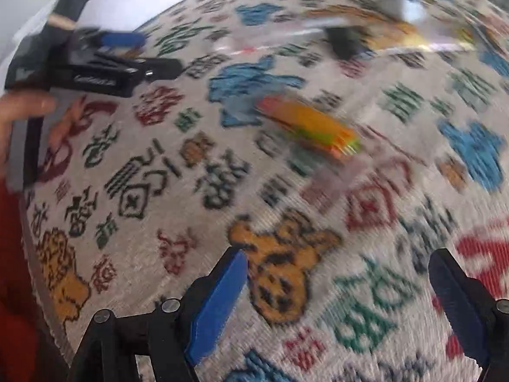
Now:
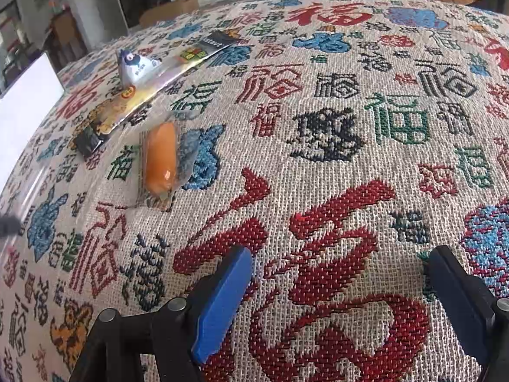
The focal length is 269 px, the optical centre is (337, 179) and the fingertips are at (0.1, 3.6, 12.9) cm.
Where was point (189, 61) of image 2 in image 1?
[462, 40]
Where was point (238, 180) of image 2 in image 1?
out of view
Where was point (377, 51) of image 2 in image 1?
out of view
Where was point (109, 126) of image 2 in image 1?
[378, 47]
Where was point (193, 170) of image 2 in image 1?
[479, 164]
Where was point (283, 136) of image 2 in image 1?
out of view
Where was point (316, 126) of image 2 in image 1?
out of view
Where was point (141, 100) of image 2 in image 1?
[415, 44]
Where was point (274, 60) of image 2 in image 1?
out of view
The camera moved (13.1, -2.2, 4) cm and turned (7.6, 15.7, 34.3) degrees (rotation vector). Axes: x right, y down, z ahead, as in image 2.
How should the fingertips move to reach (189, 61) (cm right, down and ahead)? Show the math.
In image 1: (462, 40)
Lens distortion: too large to triangulate
Depth: about 23.7 cm
Right of the camera: about -15.9 cm
Down from the camera: about -12.6 cm
From the fingertips = (right, down, depth) - fingertips = (-15.9, -12.6, 23.7) - (0.1, 3.6, 12.9) = (-16.0, -16.2, 10.8) cm
Would the fingertips close on that exact spot? no
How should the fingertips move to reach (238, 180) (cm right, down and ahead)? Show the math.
In image 1: out of view, so can't triangulate
Depth: about 14.8 cm
Right of the camera: about -5.7 cm
Down from the camera: about 0.1 cm
From the fingertips = (right, down, depth) - fingertips = (-5.7, 0.1, 14.8) - (0.1, 3.6, 12.9) = (-5.8, -3.5, 1.9) cm
Would the fingertips close on that exact spot? no
